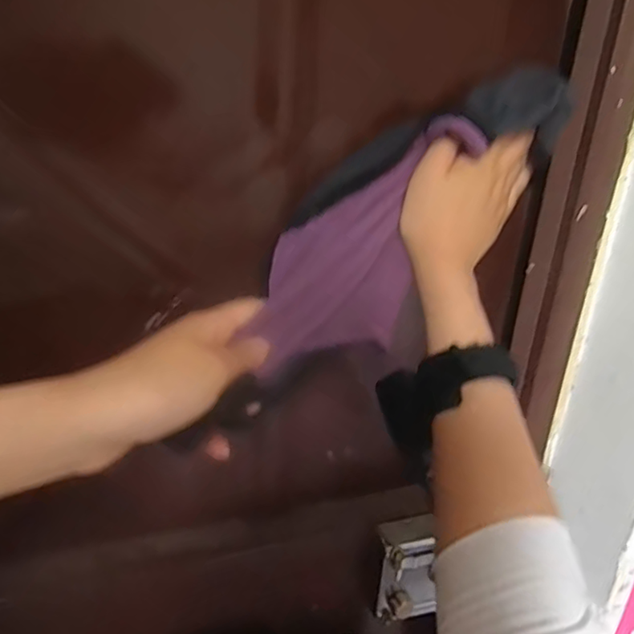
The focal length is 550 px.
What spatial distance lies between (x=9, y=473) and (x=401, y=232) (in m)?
0.267

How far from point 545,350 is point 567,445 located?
0.325ft

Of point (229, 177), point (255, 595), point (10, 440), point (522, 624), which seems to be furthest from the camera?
point (255, 595)

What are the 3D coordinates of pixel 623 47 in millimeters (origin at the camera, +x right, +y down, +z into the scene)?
(202, -178, 364)

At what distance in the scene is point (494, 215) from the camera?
0.393m

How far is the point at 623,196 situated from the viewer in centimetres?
41.3

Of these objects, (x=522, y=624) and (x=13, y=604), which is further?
(x=13, y=604)

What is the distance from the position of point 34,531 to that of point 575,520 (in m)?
0.452

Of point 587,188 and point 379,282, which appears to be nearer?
point 379,282

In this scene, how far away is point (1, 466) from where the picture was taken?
0.680 feet

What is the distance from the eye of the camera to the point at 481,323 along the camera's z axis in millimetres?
337

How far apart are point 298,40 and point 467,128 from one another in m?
0.119

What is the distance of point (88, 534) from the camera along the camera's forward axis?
18.28 inches

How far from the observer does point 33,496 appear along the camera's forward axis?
0.443 meters

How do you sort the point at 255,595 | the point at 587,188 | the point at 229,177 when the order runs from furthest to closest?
1. the point at 255,595
2. the point at 587,188
3. the point at 229,177

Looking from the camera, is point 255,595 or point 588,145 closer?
point 588,145

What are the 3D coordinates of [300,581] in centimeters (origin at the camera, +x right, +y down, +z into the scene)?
(-1.5, 24.0, 50.1)

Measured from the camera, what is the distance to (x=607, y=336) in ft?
1.430

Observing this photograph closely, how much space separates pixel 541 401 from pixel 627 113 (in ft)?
0.764

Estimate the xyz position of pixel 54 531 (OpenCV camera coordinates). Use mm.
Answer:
(-215, 175, 451)

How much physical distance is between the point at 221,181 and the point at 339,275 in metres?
0.098

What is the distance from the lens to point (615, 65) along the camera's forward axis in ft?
1.207

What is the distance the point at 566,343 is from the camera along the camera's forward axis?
1.500ft
